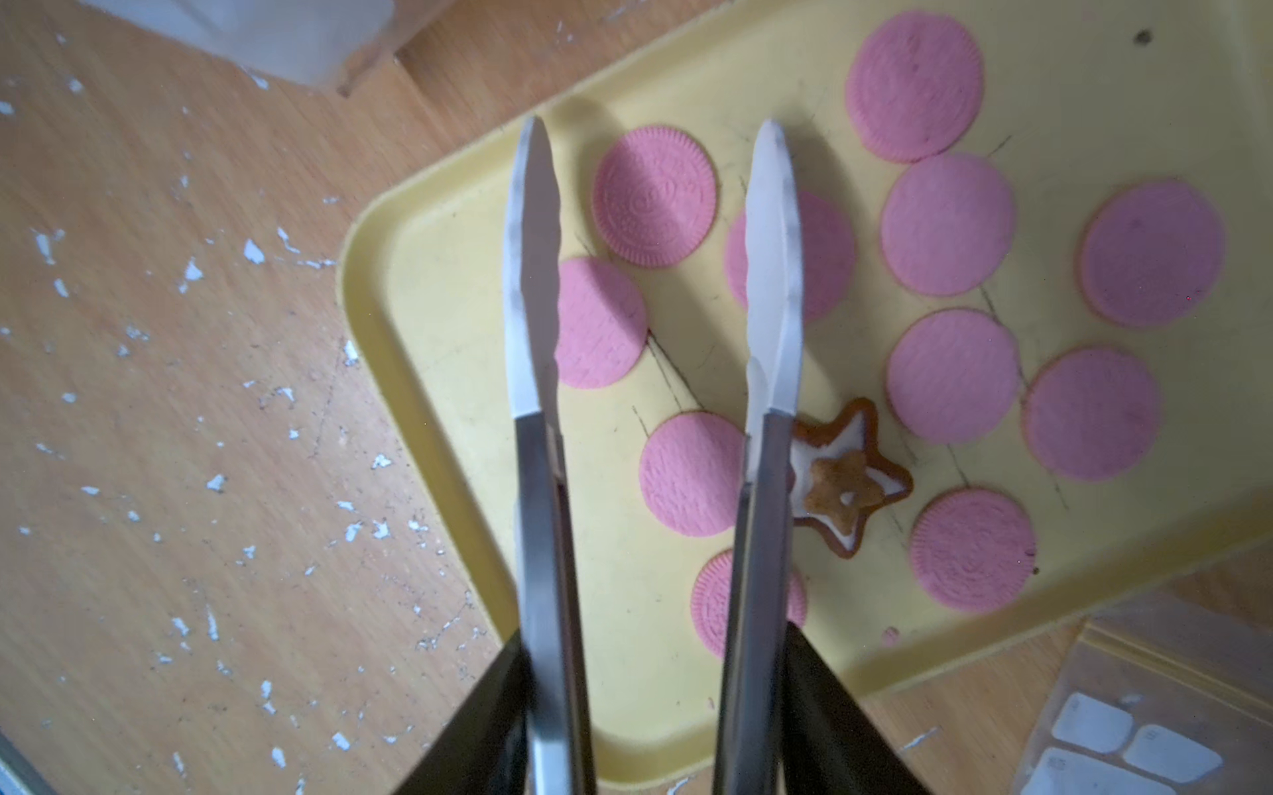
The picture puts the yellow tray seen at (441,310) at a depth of 162 mm.
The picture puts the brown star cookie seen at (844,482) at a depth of 144 mm.
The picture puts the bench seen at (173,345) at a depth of 171 mm.
